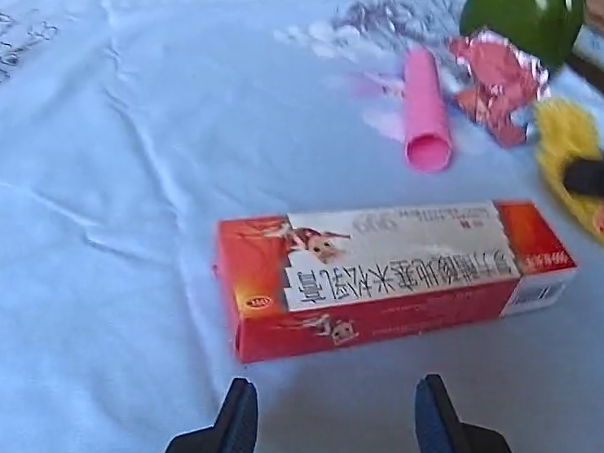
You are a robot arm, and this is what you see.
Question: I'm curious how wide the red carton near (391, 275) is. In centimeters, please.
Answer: 4.7 cm

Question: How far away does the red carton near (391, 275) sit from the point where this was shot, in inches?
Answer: 6.5 in

